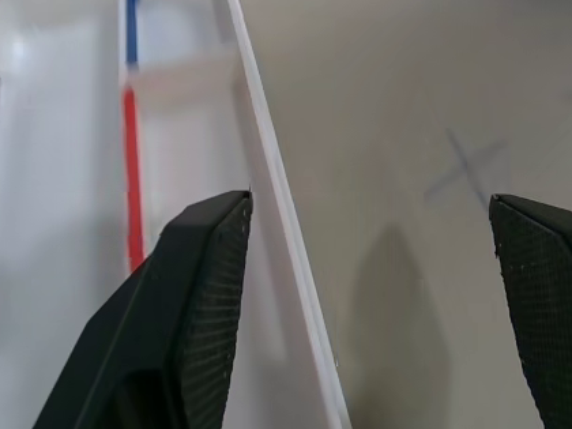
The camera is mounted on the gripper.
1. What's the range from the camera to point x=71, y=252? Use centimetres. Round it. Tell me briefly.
Close to 15 centimetres.
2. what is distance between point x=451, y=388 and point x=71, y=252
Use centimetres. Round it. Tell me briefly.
Approximately 10 centimetres.
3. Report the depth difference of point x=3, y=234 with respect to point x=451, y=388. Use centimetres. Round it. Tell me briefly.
Point x=3, y=234 is farther by 5 centimetres.
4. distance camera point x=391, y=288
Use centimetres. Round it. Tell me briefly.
Depth: 13 centimetres.
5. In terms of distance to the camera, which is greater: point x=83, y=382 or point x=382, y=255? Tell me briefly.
Point x=382, y=255.
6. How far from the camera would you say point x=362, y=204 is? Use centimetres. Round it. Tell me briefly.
I'd say 14 centimetres.
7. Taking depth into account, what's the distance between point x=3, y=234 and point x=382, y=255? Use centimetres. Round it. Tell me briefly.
Around 11 centimetres.
